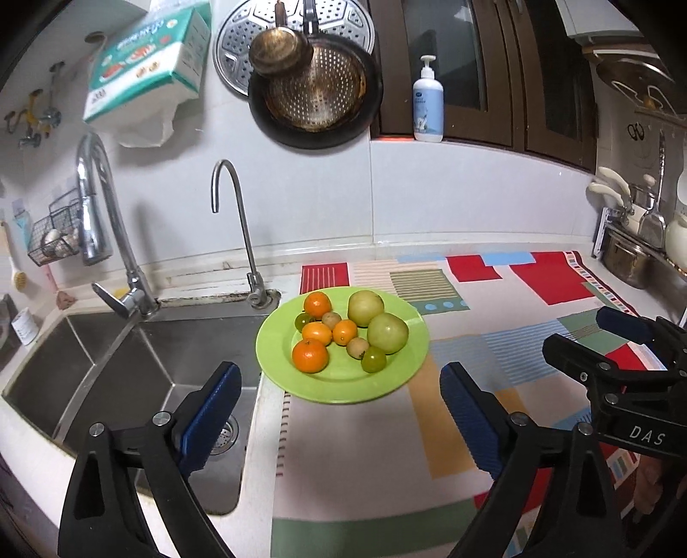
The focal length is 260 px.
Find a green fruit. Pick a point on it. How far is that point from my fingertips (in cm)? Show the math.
Where the fingertips would meet: pixel (340, 360), depth ≈ 13.1 cm
Green fruit: pixel (387, 332), depth ≈ 29.4 cm
Ahead = object depth - fingertip depth = 29.4 - 13.1 = 16.3 cm
Right of the fingertips ≈ 5.4 cm
Down from the fingertips ≈ 1.2 cm
Distance = √(ahead² + right² + down²) = √(16.3² + 5.4² + 1.2²) = 17.2 cm
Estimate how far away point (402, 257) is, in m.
0.52
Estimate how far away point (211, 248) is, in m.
0.51
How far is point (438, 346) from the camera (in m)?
0.32
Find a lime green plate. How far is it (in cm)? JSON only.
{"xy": [342, 382], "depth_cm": 27.5}
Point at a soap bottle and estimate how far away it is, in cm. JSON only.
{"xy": [428, 92], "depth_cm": 36.8}
